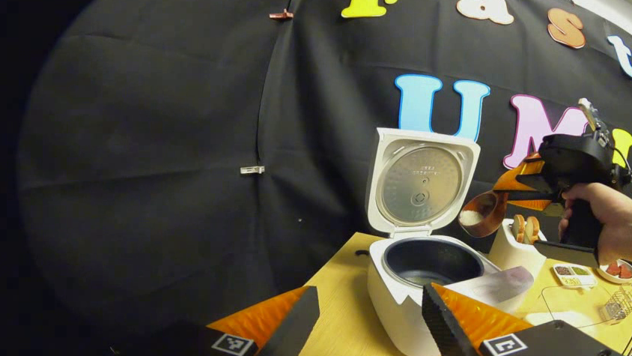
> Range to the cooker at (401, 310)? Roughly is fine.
From the lens, the cooker at (401, 310) is about 28 centimetres away.
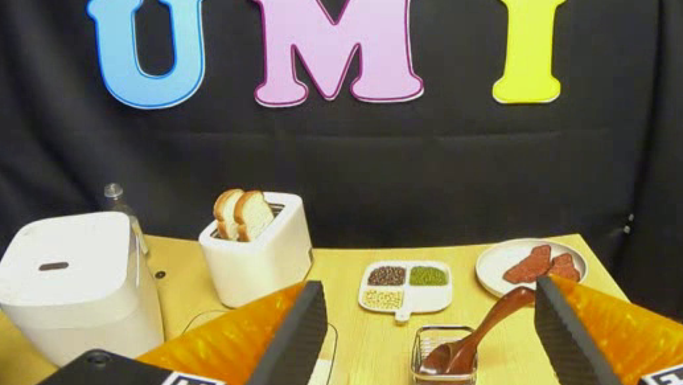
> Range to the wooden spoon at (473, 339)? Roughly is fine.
From the lens, the wooden spoon at (473, 339) is about 46 centimetres away.
